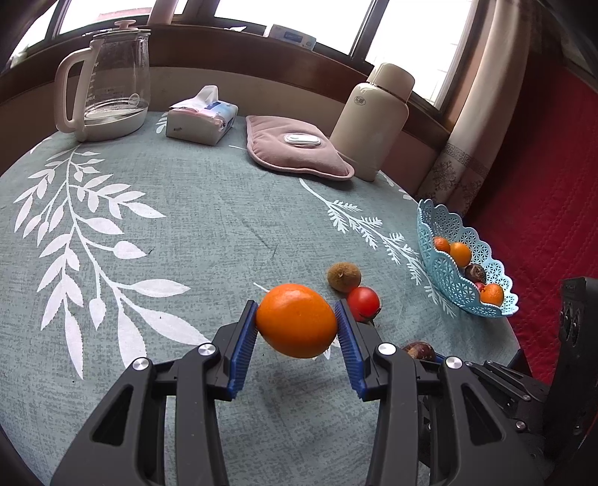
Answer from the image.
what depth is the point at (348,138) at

about 39.7 centimetres

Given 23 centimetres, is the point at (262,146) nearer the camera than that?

no

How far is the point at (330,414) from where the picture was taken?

about 11.2 centimetres

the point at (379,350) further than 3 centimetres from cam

yes

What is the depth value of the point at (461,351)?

about 18.5 centimetres

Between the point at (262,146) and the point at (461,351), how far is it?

about 37.1 centimetres

